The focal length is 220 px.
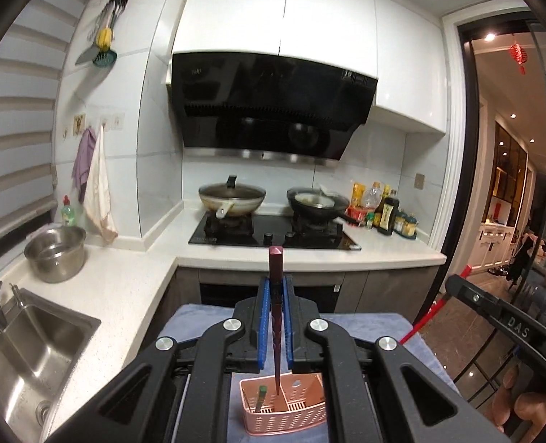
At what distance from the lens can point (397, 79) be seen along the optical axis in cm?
79.1

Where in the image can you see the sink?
(34,350)

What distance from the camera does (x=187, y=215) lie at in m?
1.18

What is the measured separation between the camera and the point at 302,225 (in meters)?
1.11

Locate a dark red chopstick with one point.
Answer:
[276,314]

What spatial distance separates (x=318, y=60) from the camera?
2.435ft

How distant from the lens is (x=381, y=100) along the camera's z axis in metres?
0.82

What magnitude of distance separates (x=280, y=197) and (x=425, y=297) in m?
1.10

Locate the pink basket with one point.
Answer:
(286, 419)

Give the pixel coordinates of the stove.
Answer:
(275,235)

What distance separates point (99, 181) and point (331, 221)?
3.382 ft

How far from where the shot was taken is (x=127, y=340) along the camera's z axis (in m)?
0.36

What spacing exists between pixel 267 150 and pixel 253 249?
1.898 ft

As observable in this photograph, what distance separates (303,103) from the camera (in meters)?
0.87

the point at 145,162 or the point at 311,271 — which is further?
the point at 311,271

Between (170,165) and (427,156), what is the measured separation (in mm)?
1476

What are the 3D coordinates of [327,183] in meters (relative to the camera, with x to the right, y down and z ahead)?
(0.341, -0.240, 1.348)

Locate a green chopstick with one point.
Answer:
(262,397)

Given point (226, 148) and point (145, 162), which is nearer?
point (145, 162)

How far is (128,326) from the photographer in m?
0.40

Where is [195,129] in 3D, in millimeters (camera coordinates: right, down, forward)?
(-399, -477, 1029)

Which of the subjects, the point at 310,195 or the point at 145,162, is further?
the point at 310,195
